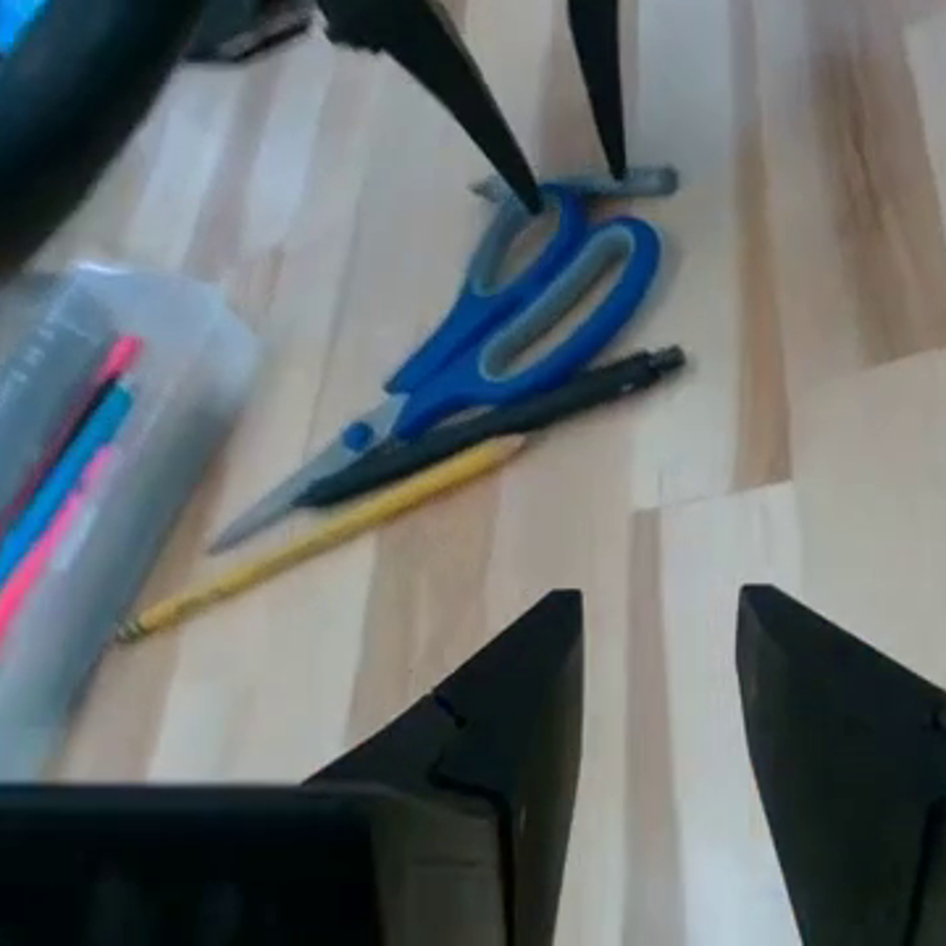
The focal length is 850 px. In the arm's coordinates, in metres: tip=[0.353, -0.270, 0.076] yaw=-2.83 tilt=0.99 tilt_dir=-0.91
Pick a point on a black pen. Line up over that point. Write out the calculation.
Black pen: pixel (618, 379)
Going straight down, the gripper lands at: (830, 764)
Gap right in the image: about -0.041 m
Gap up in the image: about 0.108 m
Image right, in the arm's axes = (cos(yaw), sin(yaw)) = (cos(-2.83), sin(-2.83)) = (-0.952, -0.307)
Image up, in the arm's axes = (-sin(yaw), cos(yaw)) = (0.307, -0.952)
Move = gap right * image right + gap up * image up = -0.041 * (-0.952, -0.307) + 0.108 * (0.307, -0.952) = (0.072, -0.090) m
Goal = tip + move = (0.353, -0.270) + (0.072, -0.090) = (0.425, -0.360) m
Distance to move = sqrt(0.072^2 + (-0.090)^2) = 0.115 m
Lined up already (within 0.02 m)? 0.115 >= 0.02, so no
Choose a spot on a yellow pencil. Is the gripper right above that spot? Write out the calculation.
Yellow pencil: pixel (484, 458)
Going straight down, the gripper lands at: (830, 764)
Gap right in the image: about -0.086 m
Gap up in the image: about 0.097 m
Image right, in the arm's axes = (cos(yaw), sin(yaw)) = (cos(-2.83), sin(-2.83)) = (-0.952, -0.307)
Image up, in the arm's axes = (-sin(yaw), cos(yaw)) = (0.307, -0.952)
Move = gap right * image right + gap up * image up = -0.086 * (-0.952, -0.307) + 0.097 * (0.307, -0.952) = (0.112, -0.066) m
Goal = tip + move = (0.353, -0.270) + (0.112, -0.066) = (0.465, -0.336) m
Distance to move = sqrt(0.112^2 + (-0.066)^2) = 0.130 m
Lined up (within 0.02 m)? 0.130 >= 0.02, so no
